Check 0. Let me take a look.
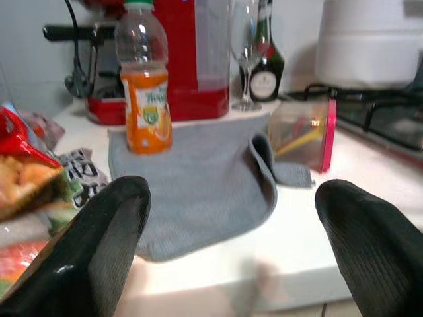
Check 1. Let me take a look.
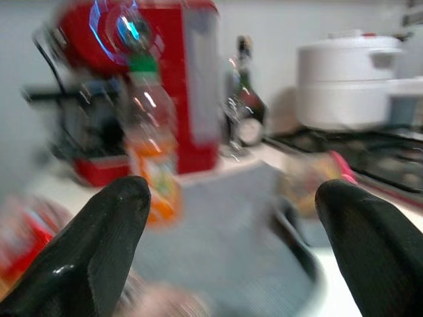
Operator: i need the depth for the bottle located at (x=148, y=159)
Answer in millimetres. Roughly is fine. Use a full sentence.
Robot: Along the camera's viewing axis, the bottle located at (x=148, y=159) is 285 millimetres out.
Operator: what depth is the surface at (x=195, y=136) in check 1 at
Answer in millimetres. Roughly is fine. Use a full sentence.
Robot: From where the picture was taken, the surface at (x=195, y=136) in check 1 is about 456 millimetres away.
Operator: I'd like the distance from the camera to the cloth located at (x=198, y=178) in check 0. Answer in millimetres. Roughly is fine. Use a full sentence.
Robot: The z-distance from the camera to the cloth located at (x=198, y=178) in check 0 is 271 millimetres.
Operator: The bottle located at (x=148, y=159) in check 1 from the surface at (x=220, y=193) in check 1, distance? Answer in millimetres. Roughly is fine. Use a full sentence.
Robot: The segment joining the bottle located at (x=148, y=159) in check 1 and the surface at (x=220, y=193) in check 1 has a length of 137 millimetres.
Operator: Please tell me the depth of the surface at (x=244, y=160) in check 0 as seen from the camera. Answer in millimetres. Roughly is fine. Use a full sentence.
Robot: The distance between the camera and the surface at (x=244, y=160) in check 0 comes out to 268 millimetres.
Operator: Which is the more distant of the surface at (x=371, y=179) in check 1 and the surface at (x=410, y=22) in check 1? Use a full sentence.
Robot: Of the two, the surface at (x=371, y=179) in check 1 and the surface at (x=410, y=22) in check 1, the farther is the surface at (x=410, y=22) in check 1.
